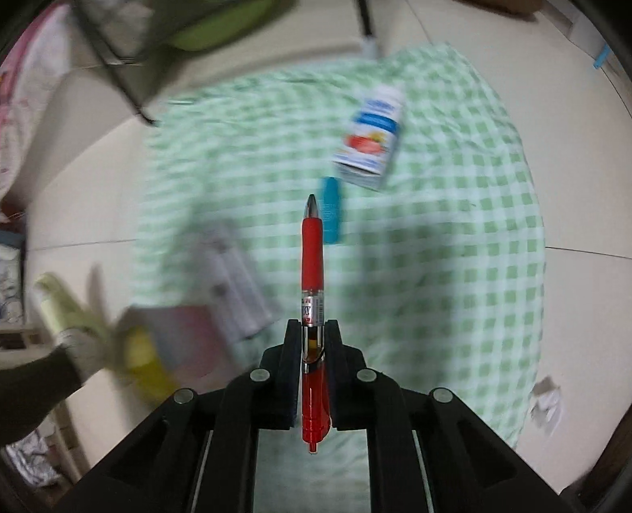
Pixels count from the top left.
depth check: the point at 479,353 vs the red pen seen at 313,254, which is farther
The point at 479,353.
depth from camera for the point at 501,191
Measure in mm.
205 mm.
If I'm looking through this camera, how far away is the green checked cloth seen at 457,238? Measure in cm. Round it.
22 cm.
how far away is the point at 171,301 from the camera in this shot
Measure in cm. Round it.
29 cm.
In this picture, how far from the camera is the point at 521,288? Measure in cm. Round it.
19 cm.
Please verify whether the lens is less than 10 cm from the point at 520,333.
Nope.
